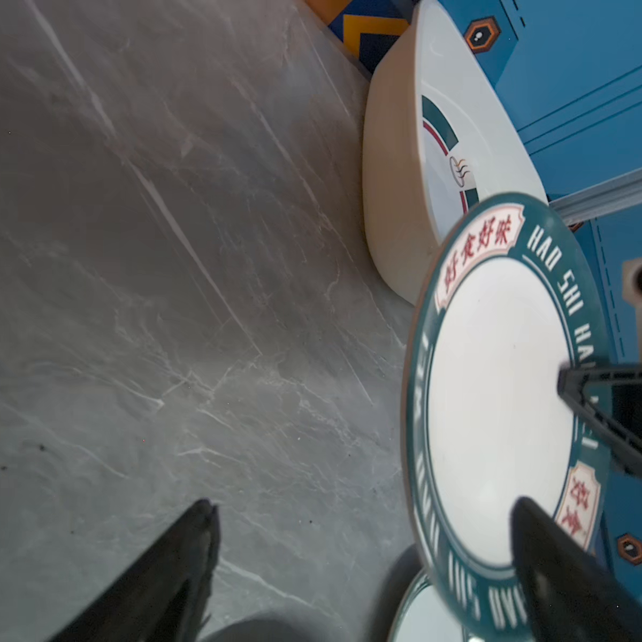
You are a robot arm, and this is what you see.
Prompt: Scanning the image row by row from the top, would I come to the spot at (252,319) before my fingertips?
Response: yes

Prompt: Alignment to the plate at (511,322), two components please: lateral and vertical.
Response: 7.6 cm right / 0.3 cm up

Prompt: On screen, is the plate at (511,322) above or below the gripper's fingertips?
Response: above

